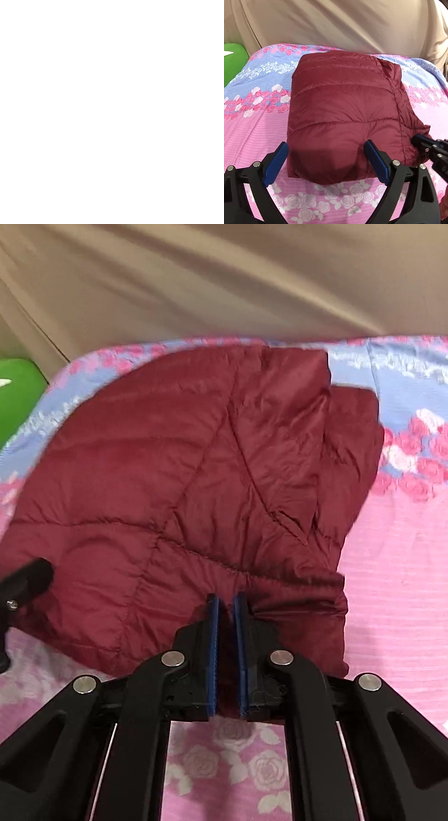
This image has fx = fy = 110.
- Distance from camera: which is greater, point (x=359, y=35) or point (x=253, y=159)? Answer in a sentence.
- That's point (x=359, y=35).
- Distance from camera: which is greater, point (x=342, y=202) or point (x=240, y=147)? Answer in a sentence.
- That's point (x=240, y=147).
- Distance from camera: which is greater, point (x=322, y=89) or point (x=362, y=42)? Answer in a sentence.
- That's point (x=362, y=42).
